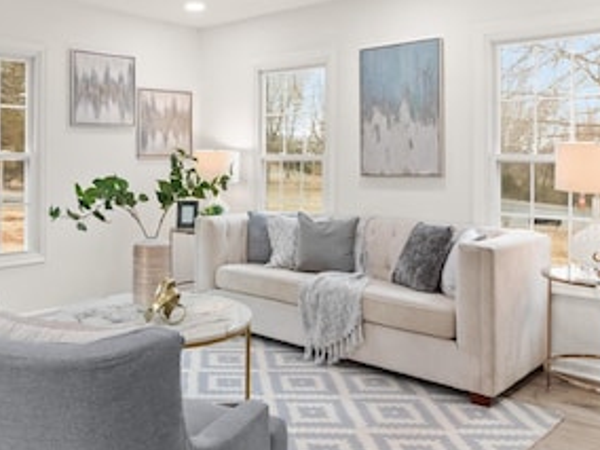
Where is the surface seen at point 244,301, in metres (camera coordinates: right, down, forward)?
(-0.41, 0.52, 4.58)

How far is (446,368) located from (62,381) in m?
2.69

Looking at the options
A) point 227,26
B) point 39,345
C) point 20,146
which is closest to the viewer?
point 39,345

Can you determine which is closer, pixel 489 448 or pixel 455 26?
pixel 489 448

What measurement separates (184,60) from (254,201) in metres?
1.50

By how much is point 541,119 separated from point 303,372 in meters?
2.19

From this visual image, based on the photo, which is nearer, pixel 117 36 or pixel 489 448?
pixel 489 448

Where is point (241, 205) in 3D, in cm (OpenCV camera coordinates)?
(-54, -18, 580)

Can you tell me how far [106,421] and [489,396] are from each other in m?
2.62

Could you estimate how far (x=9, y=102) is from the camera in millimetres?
4679

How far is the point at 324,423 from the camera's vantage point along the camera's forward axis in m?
3.24

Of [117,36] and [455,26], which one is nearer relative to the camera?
[455,26]

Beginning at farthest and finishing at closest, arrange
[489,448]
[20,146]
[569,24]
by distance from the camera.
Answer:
[20,146]
[569,24]
[489,448]

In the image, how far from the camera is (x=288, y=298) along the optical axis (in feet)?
14.1

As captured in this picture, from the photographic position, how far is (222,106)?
5.86 metres

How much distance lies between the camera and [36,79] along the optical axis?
4.74 metres

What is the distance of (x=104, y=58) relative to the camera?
5.15 meters

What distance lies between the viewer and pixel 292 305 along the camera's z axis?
14.1 ft

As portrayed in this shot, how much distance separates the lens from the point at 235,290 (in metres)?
4.64

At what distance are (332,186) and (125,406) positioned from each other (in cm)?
395

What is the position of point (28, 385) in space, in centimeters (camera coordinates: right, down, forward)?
(-54, 31, 127)

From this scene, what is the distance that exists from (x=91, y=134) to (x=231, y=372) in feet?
7.93

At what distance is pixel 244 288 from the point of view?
457 cm
